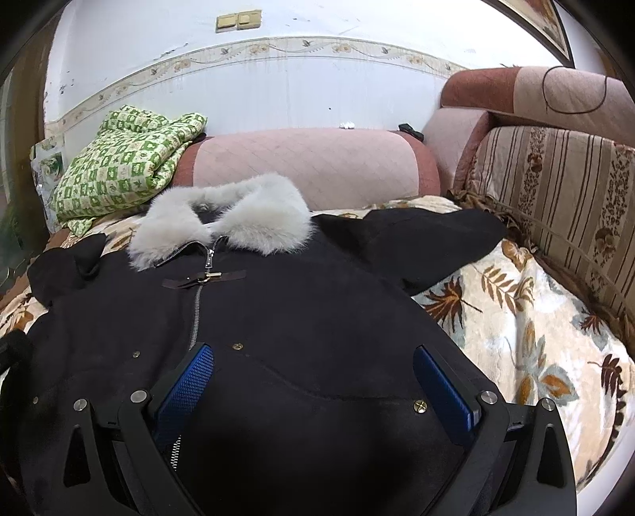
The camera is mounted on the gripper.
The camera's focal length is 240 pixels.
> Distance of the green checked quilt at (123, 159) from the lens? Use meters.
~0.424 meters
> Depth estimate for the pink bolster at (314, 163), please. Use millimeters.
~574 millimeters
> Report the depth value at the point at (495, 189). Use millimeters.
~489 millimeters
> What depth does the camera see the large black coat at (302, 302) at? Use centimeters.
~26.1 centimeters
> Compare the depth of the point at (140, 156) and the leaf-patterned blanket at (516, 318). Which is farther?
The point at (140, 156)
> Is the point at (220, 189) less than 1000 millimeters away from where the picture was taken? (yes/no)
Yes
